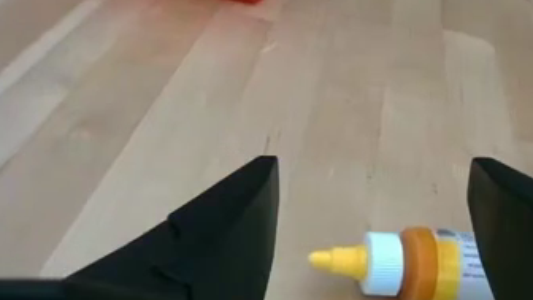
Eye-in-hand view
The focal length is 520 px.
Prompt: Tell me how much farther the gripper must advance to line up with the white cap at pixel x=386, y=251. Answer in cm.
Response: about 9.6 centimeters

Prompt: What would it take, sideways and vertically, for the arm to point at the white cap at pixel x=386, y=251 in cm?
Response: 1.7 centimeters to the right, 9.2 centimeters down

